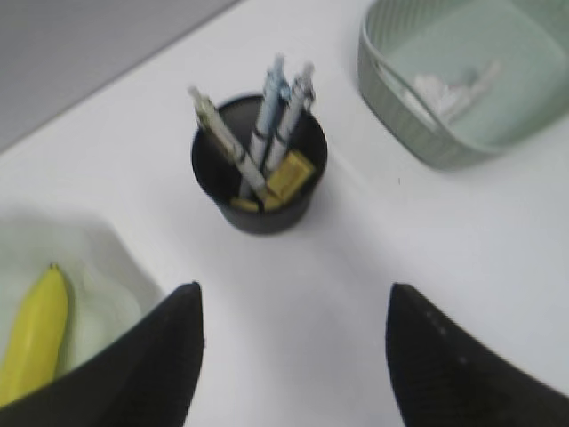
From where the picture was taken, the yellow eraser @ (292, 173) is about 294 mm away.
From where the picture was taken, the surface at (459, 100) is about 359 mm away.
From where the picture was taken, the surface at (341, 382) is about 332 mm away.
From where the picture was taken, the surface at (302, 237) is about 355 mm away.
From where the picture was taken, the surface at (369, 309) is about 343 mm away.
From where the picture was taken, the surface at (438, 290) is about 347 mm away.
